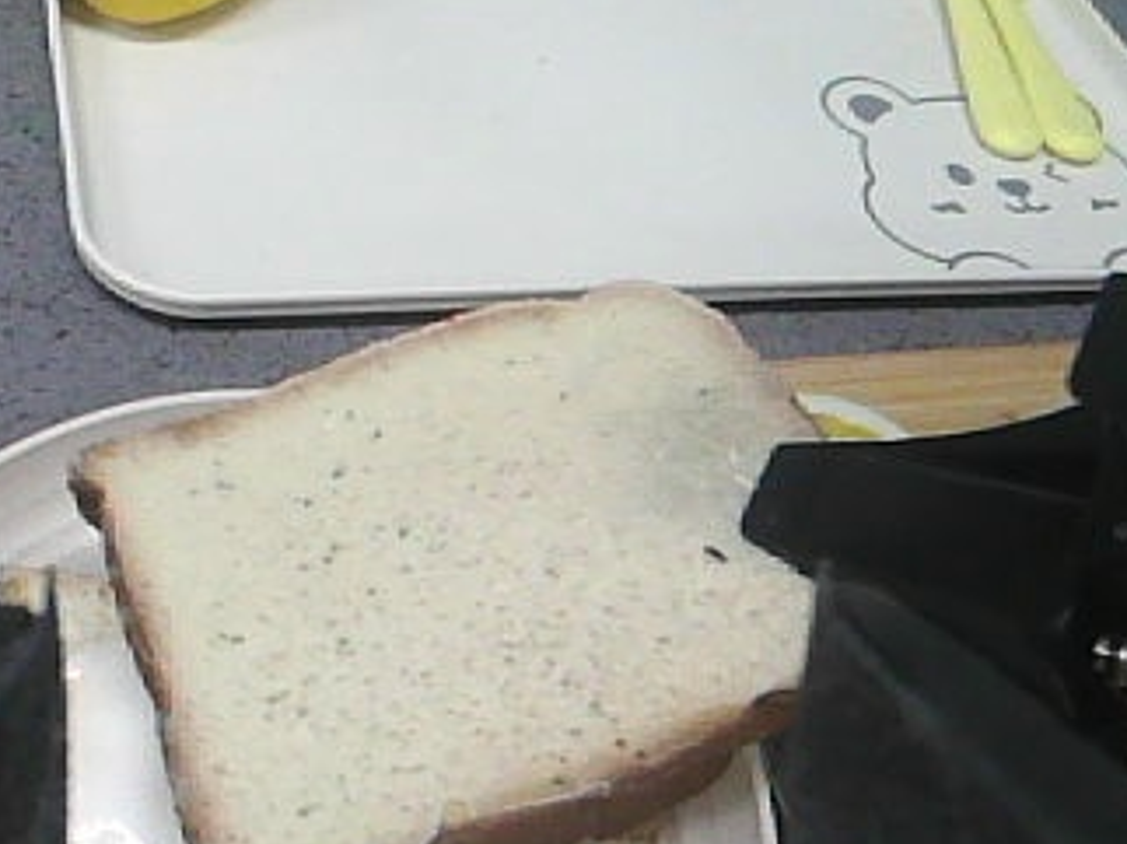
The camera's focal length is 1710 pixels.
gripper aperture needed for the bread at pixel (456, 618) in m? About 0.113 m.
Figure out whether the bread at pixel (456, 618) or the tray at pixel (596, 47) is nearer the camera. The bread.
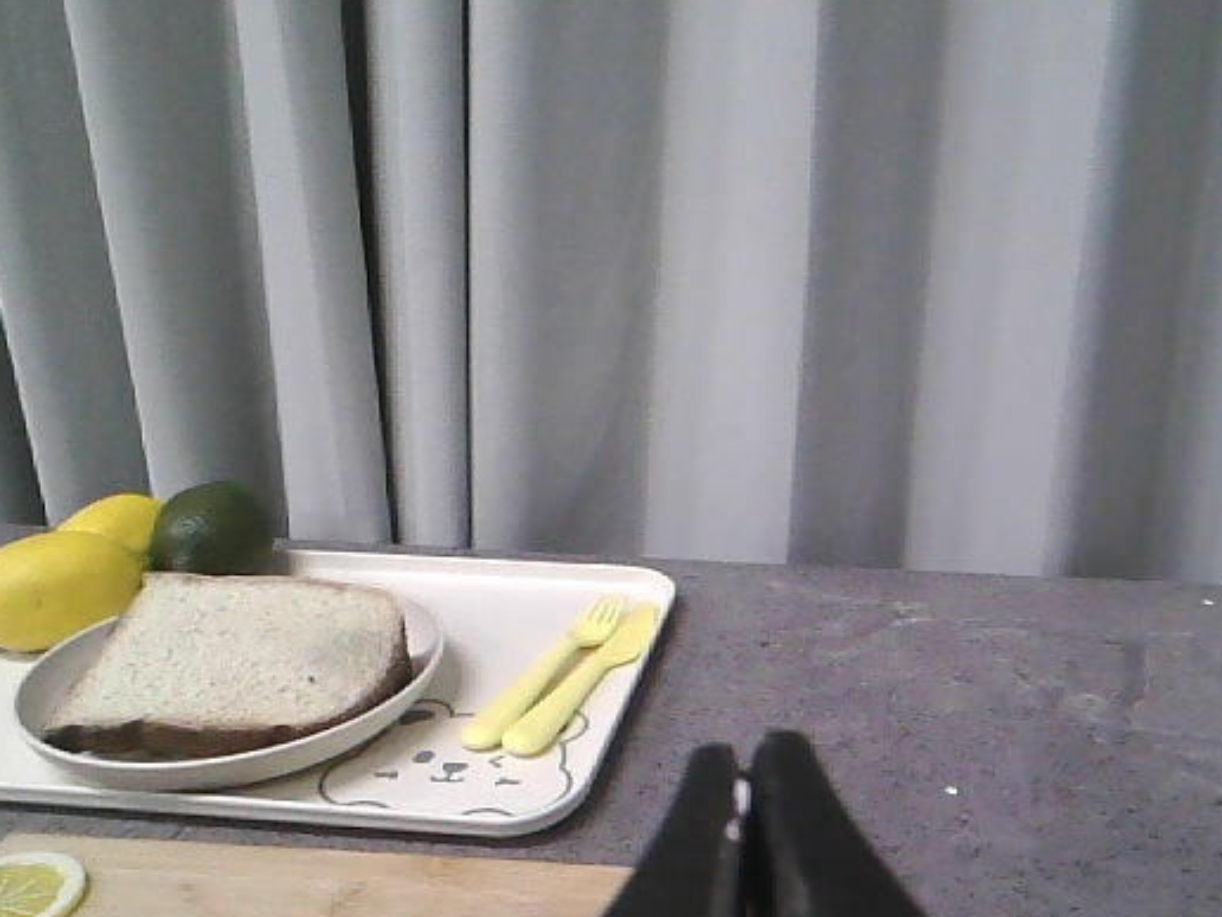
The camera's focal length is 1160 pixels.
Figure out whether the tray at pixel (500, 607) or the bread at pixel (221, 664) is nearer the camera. The bread.
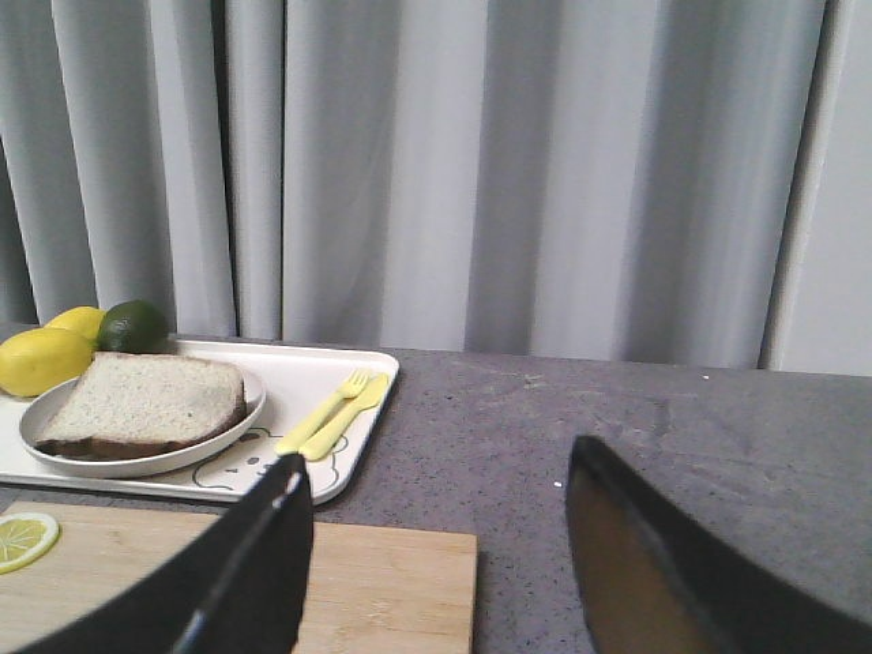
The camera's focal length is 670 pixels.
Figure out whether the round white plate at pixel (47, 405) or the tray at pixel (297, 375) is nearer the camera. The round white plate.
